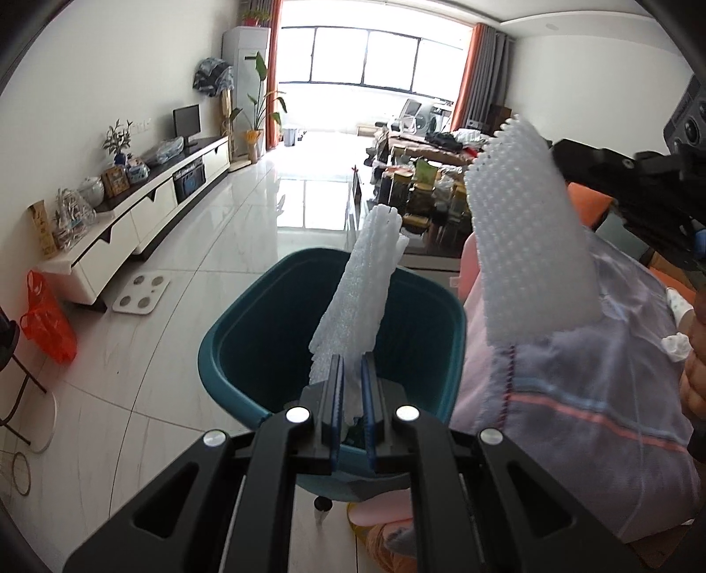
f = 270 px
What's the distance from my viewpoint to the glossy white tile floor located at x=185, y=282?
115 cm
Measure the straight-line distance from the glossy white tile floor located at x=185, y=282 to the teal plastic waste bin located at x=230, y=340.
119 cm
In three-dimensional space, how far apart are the surface at x=391, y=202 and the surface at x=399, y=79?
411 cm
At what distance from the camera does the teal plastic waste bin located at x=230, y=340 appear?
20 cm
Give me the range from the camera to the surface at x=391, y=202.
103 cm
How far back from the lens is the surface at x=226, y=150?
213 cm
Distance from camera to the surface at x=438, y=89 minus distance to the surface at x=186, y=435: what is it?
285 cm
Identify whichever of the surface at x=157, y=225 and the surface at x=399, y=79 lies farther from the camera.
the surface at x=399, y=79
